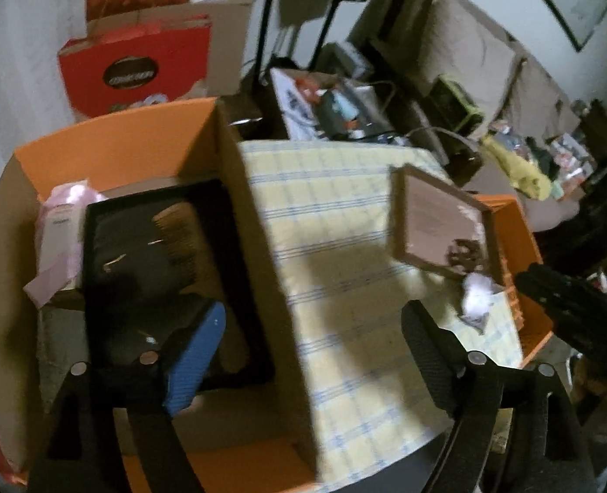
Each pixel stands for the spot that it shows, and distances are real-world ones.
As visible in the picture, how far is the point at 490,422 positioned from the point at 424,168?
41.0cm

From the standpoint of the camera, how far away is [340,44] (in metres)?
0.819

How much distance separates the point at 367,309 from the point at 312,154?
0.203m

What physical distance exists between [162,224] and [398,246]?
25.3cm

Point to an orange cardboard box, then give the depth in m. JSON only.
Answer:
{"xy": [244, 229], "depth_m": 0.209}

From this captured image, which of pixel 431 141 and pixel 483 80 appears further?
pixel 483 80

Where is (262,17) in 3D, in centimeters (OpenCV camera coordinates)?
(-12.5, -64.6, 55.4)

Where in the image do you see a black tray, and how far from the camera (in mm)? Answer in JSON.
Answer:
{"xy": [175, 281], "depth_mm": 207}

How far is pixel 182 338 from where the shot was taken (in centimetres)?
8.2

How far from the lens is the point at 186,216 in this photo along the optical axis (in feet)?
0.750

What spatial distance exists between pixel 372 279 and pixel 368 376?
0.337 ft

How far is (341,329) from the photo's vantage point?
248 mm

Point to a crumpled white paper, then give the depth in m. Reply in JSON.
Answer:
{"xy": [478, 294], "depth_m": 0.286}

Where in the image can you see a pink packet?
[59,229]

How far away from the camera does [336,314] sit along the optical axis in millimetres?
253

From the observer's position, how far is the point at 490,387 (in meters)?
0.055

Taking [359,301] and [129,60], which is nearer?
[359,301]

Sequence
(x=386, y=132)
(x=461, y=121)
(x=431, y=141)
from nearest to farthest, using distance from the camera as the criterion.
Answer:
(x=461, y=121) < (x=431, y=141) < (x=386, y=132)

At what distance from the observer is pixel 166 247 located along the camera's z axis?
21.5 centimetres

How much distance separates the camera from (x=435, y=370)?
76 mm

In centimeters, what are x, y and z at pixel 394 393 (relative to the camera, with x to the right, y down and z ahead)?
(8.9, 14.8, 23.0)
